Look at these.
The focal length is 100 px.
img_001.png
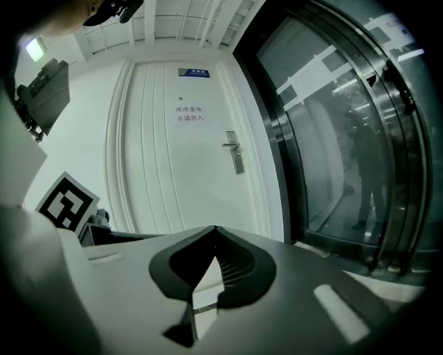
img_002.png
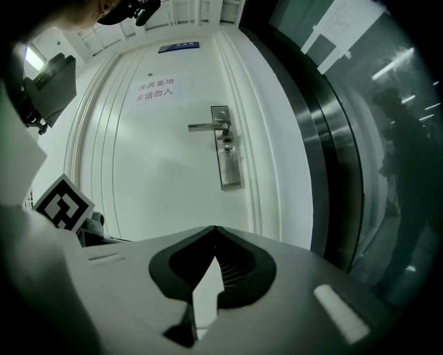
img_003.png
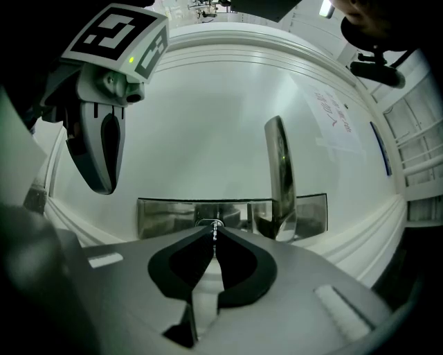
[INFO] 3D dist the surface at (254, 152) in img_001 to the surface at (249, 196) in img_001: 13.4 inches
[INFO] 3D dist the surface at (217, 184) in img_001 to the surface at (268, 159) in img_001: 19.3 inches
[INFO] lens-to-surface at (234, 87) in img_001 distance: 30.9 inches
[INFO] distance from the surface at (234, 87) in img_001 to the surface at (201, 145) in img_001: 25.7 inches
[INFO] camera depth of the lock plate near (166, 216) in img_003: 5.5 inches
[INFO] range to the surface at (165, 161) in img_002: 13.7 inches
